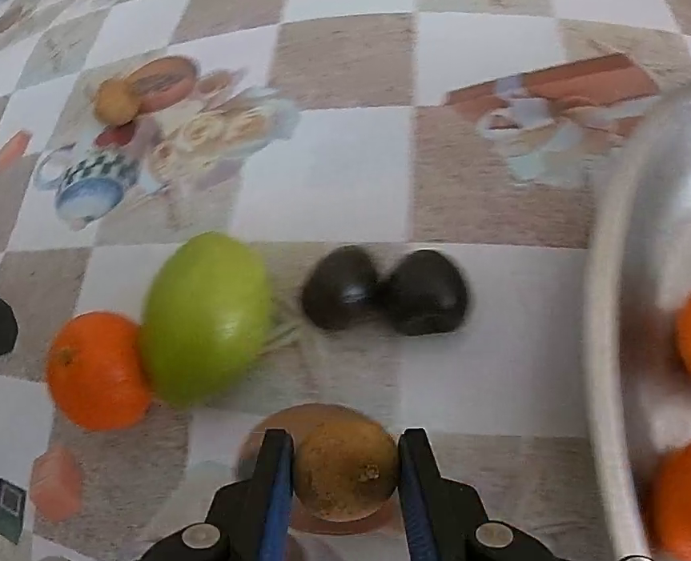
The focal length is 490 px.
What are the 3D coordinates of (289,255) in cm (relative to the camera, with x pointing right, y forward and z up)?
(-1.9, 17.0, 0.9)

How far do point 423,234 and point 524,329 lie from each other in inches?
1.80

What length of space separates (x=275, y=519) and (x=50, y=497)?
0.12m

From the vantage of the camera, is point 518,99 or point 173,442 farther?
point 518,99

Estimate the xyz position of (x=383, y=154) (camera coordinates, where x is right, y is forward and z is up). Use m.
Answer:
(0.014, 0.178, 0.047)

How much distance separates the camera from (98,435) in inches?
6.19

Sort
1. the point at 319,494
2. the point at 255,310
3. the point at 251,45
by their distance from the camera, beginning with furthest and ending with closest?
the point at 251,45 → the point at 255,310 → the point at 319,494

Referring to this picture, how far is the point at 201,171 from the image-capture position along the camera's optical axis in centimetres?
19.4

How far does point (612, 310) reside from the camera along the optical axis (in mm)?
109

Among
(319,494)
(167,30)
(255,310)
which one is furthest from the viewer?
(167,30)

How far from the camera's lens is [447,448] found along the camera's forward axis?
0.14 metres

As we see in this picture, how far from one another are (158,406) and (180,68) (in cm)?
16.8

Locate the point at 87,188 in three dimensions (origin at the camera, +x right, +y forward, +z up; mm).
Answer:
(-121, 207, 45)

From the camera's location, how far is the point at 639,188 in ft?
0.40

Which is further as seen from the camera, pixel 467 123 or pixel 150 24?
pixel 150 24

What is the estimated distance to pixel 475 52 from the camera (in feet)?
0.62

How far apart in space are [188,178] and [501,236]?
12.5 centimetres

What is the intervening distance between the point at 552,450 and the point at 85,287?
0.18 metres

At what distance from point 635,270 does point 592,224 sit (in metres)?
0.03

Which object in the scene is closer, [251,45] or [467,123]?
[467,123]

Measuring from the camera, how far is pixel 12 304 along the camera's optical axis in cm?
19.2

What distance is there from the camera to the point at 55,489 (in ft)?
0.50

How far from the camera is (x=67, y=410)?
5.33 inches
